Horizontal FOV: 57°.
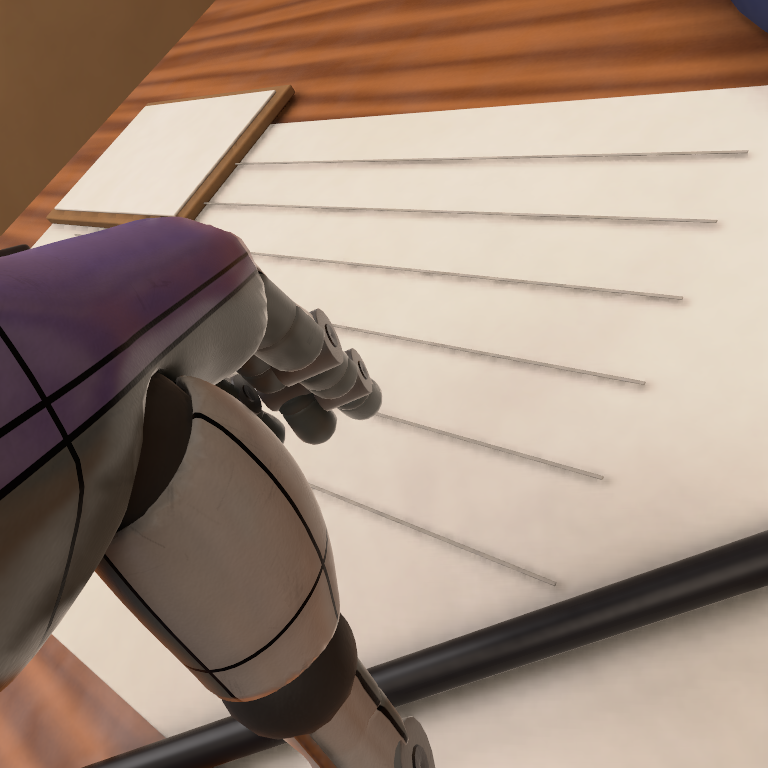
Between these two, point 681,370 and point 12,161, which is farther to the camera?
point 12,161

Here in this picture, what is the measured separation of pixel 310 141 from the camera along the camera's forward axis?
1.790ft

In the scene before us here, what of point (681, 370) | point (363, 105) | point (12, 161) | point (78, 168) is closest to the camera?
point (681, 370)

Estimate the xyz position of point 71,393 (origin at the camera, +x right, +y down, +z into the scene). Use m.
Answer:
(-0.032, 0.001, 0.071)

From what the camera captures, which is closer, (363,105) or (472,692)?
(472,692)

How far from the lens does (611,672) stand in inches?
9.09

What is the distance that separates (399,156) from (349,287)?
0.117 meters

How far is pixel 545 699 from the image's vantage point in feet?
0.773

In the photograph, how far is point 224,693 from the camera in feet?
0.333

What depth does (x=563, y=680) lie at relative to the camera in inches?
9.30

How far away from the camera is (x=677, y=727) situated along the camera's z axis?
0.701ft

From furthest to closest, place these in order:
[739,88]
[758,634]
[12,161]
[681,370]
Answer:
[12,161]
[739,88]
[681,370]
[758,634]

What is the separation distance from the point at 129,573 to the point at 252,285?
0.191 feet

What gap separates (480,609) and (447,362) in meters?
0.125

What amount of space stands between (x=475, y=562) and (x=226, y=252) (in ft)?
0.623

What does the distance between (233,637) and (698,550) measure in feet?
0.642

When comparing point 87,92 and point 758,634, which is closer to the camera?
point 758,634

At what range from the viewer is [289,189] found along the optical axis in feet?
1.696

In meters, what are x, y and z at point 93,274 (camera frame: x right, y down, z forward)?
(-0.037, -0.014, 0.089)

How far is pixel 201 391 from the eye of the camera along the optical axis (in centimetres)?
9.3

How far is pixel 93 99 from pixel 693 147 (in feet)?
5.522

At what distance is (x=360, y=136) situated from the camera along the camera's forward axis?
0.514 metres

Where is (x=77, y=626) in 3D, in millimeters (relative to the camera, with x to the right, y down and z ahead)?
(-156, 123, 357)
